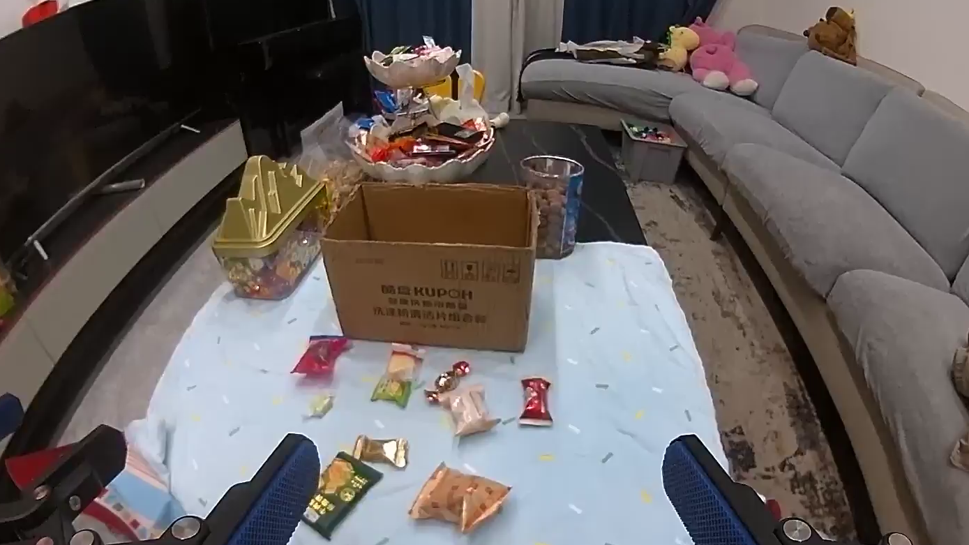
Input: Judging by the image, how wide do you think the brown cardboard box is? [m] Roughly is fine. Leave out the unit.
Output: 0.23
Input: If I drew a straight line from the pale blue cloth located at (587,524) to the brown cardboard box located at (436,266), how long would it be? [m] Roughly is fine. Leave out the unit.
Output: 0.30
